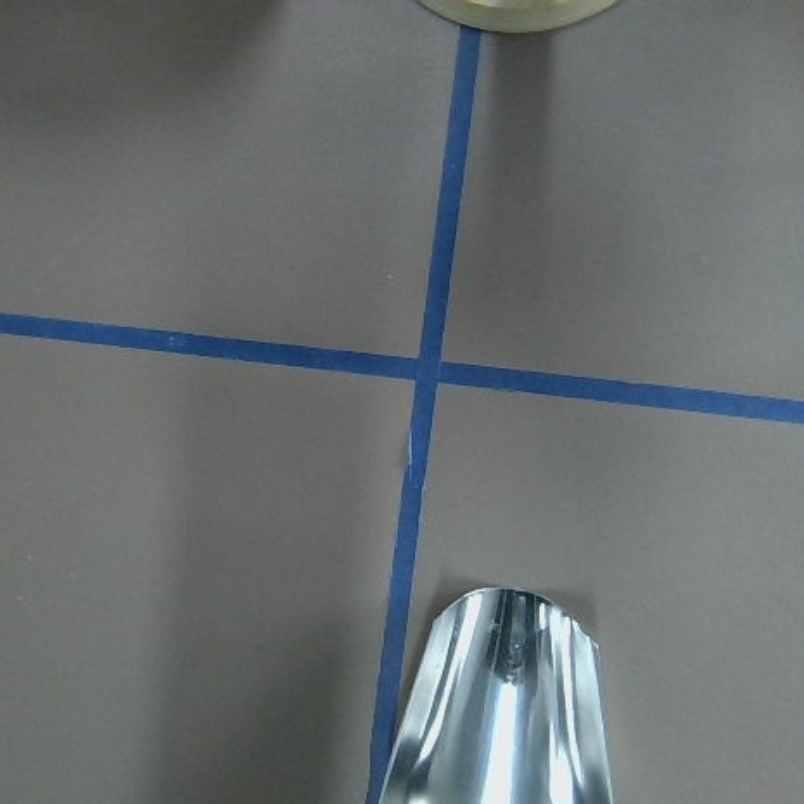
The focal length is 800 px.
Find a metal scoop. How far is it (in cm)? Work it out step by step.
Location: (498, 747)
Opposite edges: (407, 708), (600, 708)
Apparent span = 600 - 407 = 193 px
True span ~ 8.4 cm
Distance = focal length * true span / apparent span = 800 * 8.4 / 193 = 34.8 cm
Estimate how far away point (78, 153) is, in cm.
39.3
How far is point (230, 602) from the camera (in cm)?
38.2
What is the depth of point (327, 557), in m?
0.38
